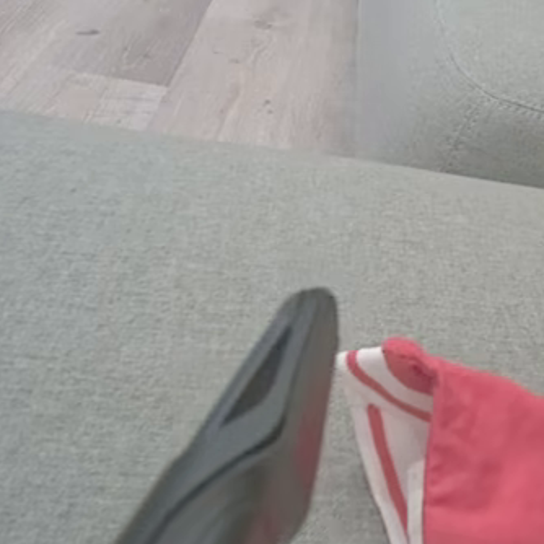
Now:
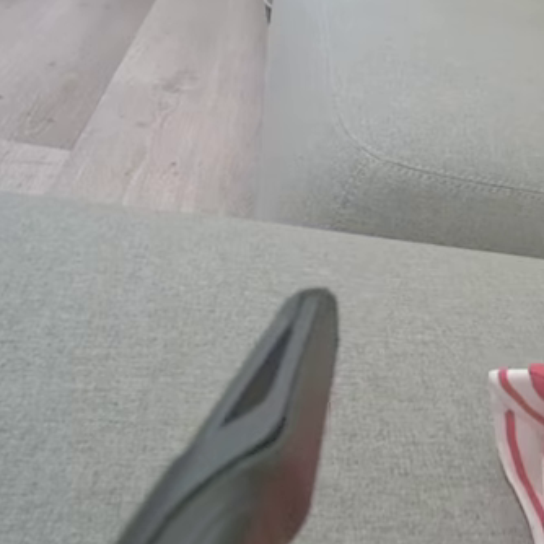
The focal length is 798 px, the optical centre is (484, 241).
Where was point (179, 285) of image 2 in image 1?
[310, 234]
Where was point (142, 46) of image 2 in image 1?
out of view
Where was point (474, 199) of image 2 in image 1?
out of view
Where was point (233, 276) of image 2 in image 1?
[366, 224]
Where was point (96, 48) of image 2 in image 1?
out of view
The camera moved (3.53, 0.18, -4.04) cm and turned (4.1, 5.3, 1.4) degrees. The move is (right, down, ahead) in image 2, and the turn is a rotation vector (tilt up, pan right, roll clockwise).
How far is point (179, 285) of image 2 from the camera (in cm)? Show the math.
Match in image 1: (310, 234)
Lens distortion: small
Corrected for the turn = (310, 234) rotated by (-4.1, -5.3, -1.4) degrees = (231, 297)
Disparity in x = 231 - 179 = 52 px
Pixels from centre = 231 - 484 = -253 px
Depth = (focal length × move right - pixels from centre × move ahead) / disparity = (798 × 3.53 - (-253) × (-4.04)) / 52 = (2816.94 - 1022.12) / 52 = 1794.82 / 52 = 34.5 cm
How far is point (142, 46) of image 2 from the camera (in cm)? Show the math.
Match in image 1: out of view, so can't triangulate
Depth ≈ 162.5 cm
